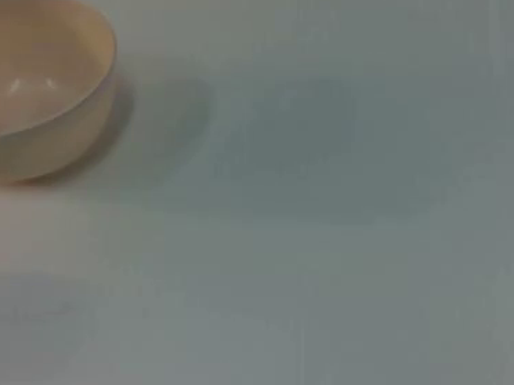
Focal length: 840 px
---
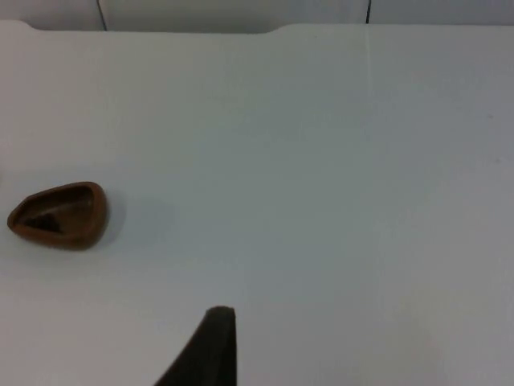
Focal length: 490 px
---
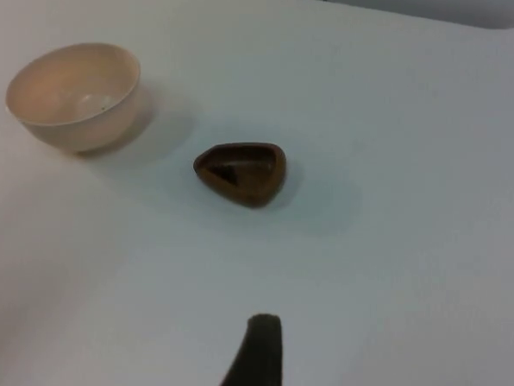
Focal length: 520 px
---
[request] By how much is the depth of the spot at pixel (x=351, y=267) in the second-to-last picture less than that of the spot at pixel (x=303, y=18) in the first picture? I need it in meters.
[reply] 0.219 metres
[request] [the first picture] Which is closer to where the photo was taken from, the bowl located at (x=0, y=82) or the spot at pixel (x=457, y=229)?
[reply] the spot at pixel (x=457, y=229)
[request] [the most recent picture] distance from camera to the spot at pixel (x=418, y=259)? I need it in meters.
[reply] 0.456 metres
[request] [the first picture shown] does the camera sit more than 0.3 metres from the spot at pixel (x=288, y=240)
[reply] yes
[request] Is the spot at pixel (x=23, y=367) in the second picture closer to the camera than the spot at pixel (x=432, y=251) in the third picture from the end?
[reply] yes
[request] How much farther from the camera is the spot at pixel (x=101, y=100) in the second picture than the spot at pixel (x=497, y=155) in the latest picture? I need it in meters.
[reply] 0.096 metres
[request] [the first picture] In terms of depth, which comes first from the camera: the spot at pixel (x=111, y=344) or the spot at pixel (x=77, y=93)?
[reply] the spot at pixel (x=111, y=344)
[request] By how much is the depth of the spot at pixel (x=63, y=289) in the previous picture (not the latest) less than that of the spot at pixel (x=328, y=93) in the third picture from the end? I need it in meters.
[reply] 0.155 metres
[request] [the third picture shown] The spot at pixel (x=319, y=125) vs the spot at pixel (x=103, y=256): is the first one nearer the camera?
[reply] no
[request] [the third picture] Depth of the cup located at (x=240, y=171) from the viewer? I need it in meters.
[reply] 0.541 metres
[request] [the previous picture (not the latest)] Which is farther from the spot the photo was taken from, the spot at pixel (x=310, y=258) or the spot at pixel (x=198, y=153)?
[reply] the spot at pixel (x=198, y=153)
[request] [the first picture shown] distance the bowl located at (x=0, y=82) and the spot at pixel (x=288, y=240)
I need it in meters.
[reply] 0.247 metres
